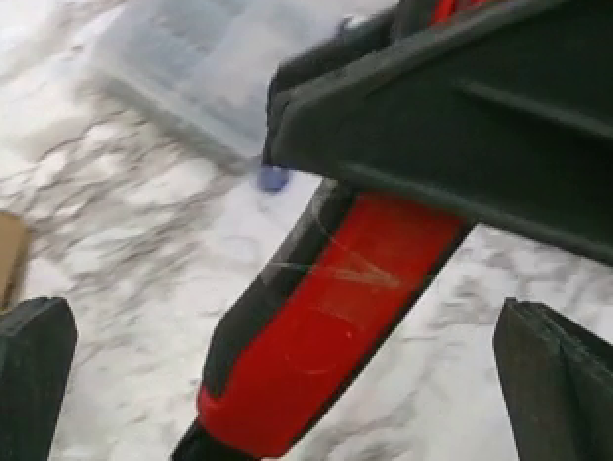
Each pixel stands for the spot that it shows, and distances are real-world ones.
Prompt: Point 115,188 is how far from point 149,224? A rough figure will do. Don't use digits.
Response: Thirty-four millimetres

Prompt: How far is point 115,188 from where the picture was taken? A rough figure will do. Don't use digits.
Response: Five hundred twenty-three millimetres

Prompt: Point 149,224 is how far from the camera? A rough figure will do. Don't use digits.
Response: Five hundred twenty millimetres

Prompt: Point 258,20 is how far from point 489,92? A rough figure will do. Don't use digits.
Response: Four hundred eighty millimetres

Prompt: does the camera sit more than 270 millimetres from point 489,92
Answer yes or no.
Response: No

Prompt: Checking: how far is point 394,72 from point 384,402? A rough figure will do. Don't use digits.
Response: Four hundred fourteen millimetres

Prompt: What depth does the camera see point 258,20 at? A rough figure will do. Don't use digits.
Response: Five hundred ninety-five millimetres

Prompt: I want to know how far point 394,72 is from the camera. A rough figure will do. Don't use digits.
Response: One hundred thirty-nine millimetres

